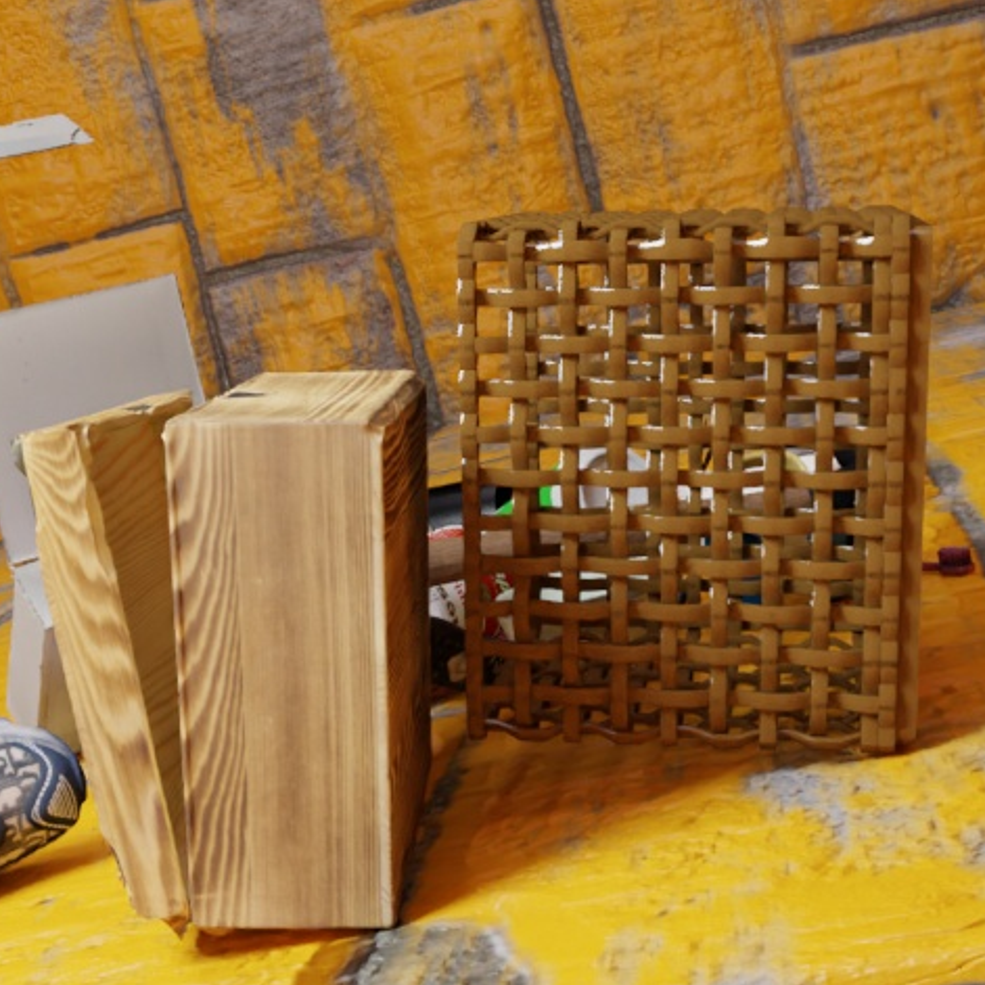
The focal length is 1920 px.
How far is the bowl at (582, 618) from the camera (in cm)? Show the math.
Edge pixels: (480, 627), (658, 627)
Physical span ≈ 11.2 cm
Apparent span = 658 − 480 = 178 px
Depth = focal length × physical span ÷ apparent span = 1920 × 11.2 ÷ 178 = 120.8 cm
